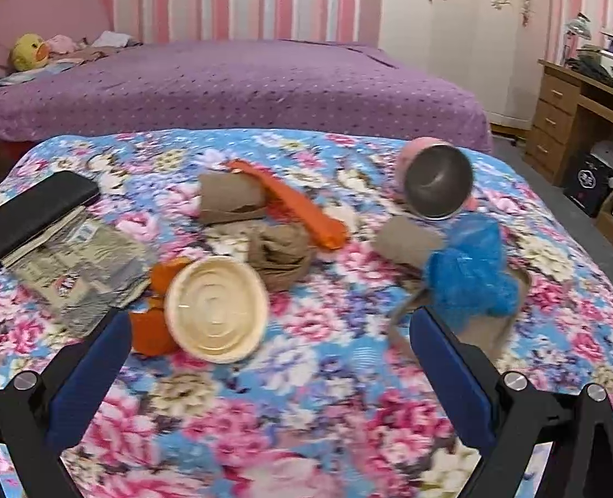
Say the depth of the cardboard tube at <231, 198>. [mm]

Around 281 mm

Between the flowered blanket at <269, 443> and the round cream lid at <217, 308>, which is nearer the lens?

The flowered blanket

Tell me how far into the scene the bunched blue plastic bag at <470, 273> sits, measured from the camera. [mm]

Around 188 mm

